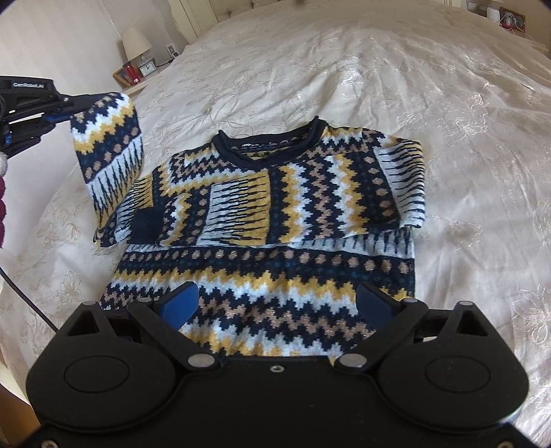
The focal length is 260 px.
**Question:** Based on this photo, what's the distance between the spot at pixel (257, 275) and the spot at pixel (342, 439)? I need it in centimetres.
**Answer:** 23.9 centimetres

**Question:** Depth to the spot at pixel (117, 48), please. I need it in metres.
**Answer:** 1.359 metres

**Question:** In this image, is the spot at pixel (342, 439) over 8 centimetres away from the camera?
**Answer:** no

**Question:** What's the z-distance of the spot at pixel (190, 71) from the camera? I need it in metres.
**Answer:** 0.836 metres

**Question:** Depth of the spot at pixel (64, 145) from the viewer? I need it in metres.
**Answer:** 1.128 metres

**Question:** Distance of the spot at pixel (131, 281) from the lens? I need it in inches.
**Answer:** 12.6 inches

